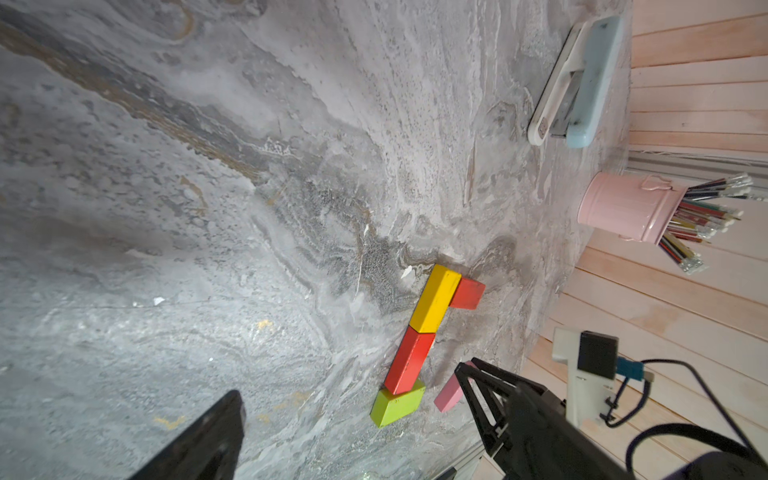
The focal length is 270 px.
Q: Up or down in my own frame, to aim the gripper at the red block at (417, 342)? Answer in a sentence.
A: In the gripper's frame, the vertical direction toward the red block at (417, 342) is down.
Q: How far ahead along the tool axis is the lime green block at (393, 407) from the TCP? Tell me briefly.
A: 10.1 cm or so.
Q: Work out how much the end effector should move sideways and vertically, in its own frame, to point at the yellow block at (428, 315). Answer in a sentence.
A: Move the gripper 4.5 cm to the right and 7.2 cm down.
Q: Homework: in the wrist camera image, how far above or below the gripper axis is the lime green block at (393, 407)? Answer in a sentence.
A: Offset is 15.6 cm down.
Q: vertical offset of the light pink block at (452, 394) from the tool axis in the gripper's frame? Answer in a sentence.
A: Go 19.0 cm down.
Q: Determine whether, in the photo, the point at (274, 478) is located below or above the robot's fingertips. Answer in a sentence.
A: The point at (274, 478) appears below the robot's fingertips in the photo.
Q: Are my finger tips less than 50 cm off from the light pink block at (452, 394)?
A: yes
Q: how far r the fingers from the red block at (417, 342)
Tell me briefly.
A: Around 15.6 cm, I'd say.
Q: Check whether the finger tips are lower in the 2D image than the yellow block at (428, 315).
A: Yes.
